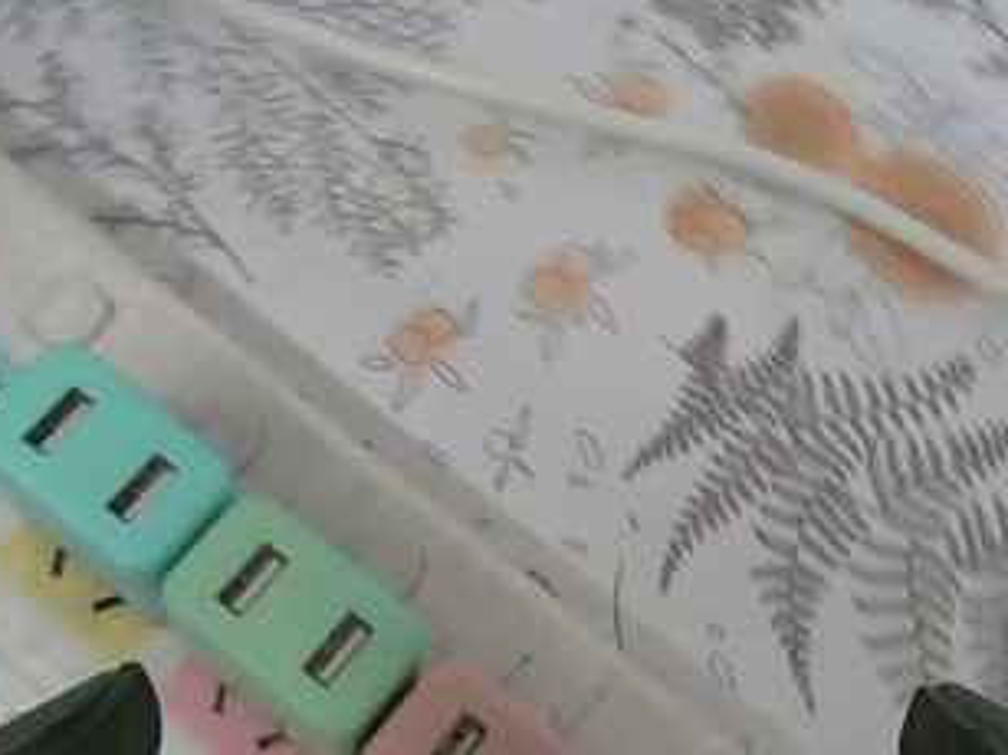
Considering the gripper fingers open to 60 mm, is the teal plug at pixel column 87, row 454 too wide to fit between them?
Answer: no
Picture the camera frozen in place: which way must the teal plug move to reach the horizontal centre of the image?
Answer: right
